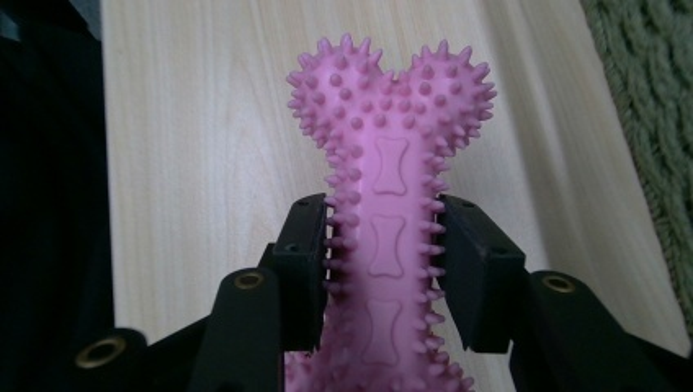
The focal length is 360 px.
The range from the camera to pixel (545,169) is 15 cm.
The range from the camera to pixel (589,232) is 14 cm.
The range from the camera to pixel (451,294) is 8 cm.
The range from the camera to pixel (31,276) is 20 cm.
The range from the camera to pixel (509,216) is 15 cm.
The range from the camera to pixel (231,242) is 16 cm.
